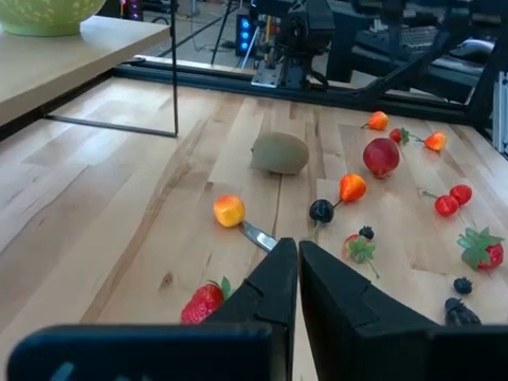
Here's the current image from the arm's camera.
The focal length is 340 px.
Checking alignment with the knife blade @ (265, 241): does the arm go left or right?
Left
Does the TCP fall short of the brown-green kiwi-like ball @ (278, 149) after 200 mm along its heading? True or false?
True
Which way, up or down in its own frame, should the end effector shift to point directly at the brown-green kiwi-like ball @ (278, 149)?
Down
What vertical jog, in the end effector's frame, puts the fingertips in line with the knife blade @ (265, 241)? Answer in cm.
9.9 cm down
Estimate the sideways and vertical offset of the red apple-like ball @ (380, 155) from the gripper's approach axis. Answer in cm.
13.7 cm right, 4.9 cm down
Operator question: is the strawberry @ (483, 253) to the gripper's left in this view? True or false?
False
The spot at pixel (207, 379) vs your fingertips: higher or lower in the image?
Lower
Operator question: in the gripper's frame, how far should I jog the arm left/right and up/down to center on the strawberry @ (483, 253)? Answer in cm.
19.6 cm right, 10.8 cm down
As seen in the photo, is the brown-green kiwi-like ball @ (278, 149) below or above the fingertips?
Above
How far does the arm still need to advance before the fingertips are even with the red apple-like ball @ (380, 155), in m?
0.341 m
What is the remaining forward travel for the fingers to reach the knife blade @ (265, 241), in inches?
7.7 in
